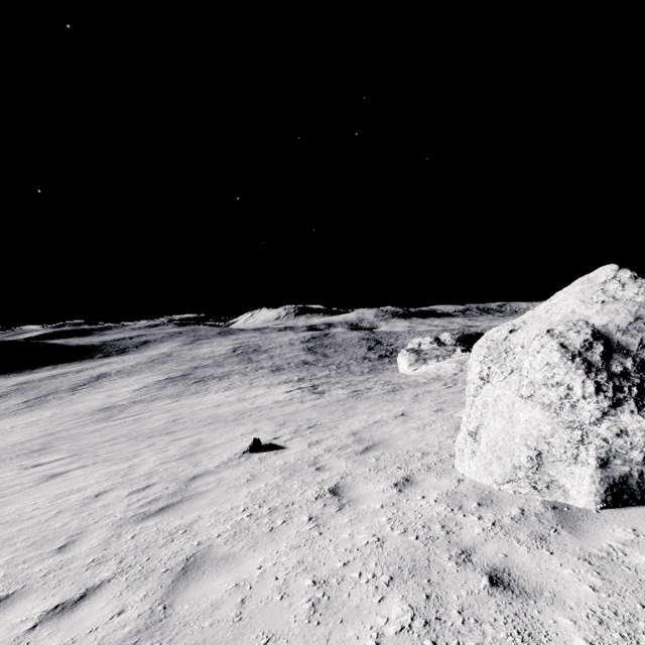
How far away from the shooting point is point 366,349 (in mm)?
73500

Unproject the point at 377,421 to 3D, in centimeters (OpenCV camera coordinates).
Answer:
(171, 309, 1005)

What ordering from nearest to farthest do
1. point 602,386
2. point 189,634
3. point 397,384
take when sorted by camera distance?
point 189,634, point 602,386, point 397,384

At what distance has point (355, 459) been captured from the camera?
653cm

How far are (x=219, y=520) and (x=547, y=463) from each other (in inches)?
175

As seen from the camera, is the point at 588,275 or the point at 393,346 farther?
the point at 393,346

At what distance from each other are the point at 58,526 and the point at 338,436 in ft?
19.9

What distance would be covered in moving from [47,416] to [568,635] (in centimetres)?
4989

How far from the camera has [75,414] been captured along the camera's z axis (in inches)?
1390

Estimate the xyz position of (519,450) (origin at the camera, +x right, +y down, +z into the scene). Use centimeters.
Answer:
(242, 158, 397)

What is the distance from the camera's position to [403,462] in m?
5.76

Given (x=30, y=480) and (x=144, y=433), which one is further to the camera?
(x=144, y=433)

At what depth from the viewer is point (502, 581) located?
247cm

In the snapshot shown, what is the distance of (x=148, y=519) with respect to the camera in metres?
5.32

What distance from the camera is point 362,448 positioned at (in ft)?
23.7

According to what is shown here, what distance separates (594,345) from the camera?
377 centimetres

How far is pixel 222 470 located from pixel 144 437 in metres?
9.27

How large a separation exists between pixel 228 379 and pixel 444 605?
48976 millimetres

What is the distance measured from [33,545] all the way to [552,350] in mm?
8128

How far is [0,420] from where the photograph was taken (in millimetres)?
40562

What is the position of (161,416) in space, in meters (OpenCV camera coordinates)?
(-11.11, 6.51, 22.30)

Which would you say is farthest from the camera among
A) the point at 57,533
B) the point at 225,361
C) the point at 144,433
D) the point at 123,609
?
the point at 225,361

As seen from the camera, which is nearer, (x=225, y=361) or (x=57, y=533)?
(x=57, y=533)
